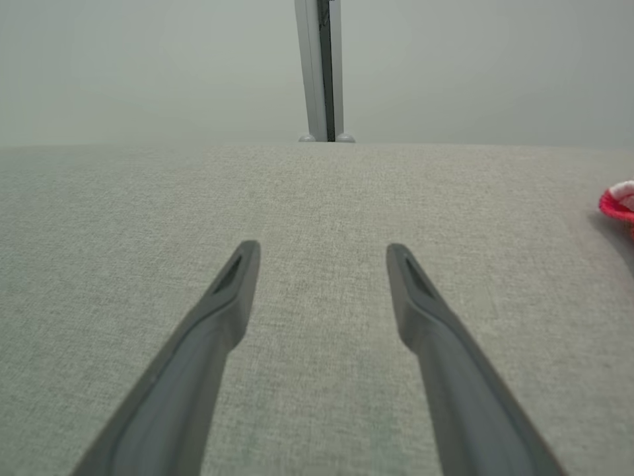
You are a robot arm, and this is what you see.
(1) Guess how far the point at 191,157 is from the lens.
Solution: roughly 35.1 cm
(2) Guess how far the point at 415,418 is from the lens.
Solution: roughly 13.1 cm
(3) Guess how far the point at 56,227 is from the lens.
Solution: roughly 26.1 cm
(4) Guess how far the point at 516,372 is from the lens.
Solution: roughly 14.0 cm
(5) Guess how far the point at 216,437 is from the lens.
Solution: roughly 13.3 cm
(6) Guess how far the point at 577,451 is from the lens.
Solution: roughly 11.7 cm
